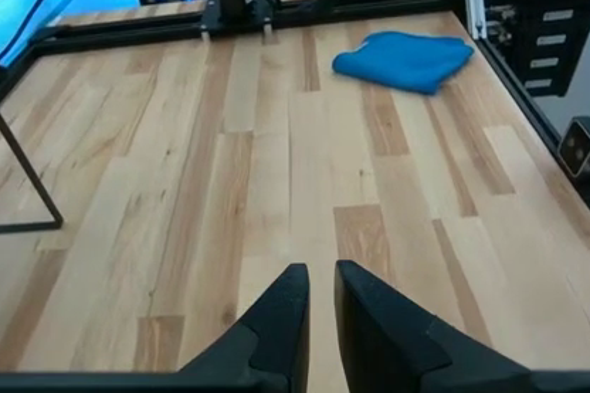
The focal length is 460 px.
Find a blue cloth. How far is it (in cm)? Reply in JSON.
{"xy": [404, 61], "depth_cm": 64.9}
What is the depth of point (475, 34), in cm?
70.1
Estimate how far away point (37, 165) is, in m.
0.58
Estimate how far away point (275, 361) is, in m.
0.06
